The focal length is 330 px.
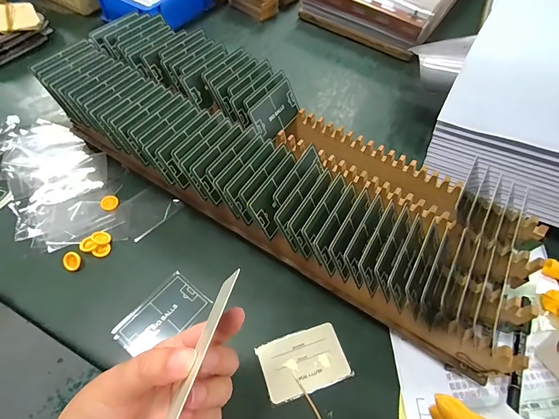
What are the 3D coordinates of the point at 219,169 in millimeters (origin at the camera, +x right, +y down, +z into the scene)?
(-61, -41, 328)

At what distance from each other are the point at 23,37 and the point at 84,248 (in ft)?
1.435

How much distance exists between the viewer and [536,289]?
15.49 inches

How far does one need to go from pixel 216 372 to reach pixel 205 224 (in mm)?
241

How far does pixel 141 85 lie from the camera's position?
0.381m

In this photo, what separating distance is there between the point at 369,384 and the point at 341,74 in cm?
49.7

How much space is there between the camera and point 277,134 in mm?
402

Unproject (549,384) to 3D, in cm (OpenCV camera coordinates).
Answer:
(27.6, 17.9, 34.1)

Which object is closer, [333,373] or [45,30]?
[333,373]

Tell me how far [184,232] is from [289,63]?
37.8cm

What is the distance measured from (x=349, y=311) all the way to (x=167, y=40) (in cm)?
41.6

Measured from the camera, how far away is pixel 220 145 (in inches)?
13.59

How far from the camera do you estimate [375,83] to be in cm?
58.8

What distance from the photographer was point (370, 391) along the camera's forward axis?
1.077 feet

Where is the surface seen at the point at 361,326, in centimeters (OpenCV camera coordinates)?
(9.0, 12.9, 36.4)

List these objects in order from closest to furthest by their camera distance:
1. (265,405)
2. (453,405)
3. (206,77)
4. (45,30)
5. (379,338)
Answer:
(453,405), (265,405), (379,338), (206,77), (45,30)

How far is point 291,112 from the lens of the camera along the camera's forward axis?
423 millimetres

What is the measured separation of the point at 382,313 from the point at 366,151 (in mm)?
192

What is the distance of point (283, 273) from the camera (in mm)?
385

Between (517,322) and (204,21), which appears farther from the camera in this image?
(204,21)

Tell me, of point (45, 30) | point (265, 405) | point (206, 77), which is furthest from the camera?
point (45, 30)

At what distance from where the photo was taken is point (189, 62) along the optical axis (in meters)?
0.414

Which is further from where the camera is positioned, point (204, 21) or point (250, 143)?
point (204, 21)
